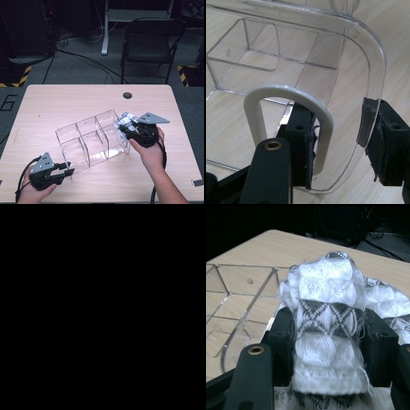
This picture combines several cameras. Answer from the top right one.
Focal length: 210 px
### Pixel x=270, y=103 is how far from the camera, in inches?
8.6in.

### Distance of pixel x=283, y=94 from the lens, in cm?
9.1cm.

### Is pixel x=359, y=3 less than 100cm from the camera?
Yes.

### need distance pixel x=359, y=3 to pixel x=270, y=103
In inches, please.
11.6in.

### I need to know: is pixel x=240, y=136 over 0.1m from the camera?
Yes.

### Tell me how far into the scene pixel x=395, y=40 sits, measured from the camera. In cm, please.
31.8cm.

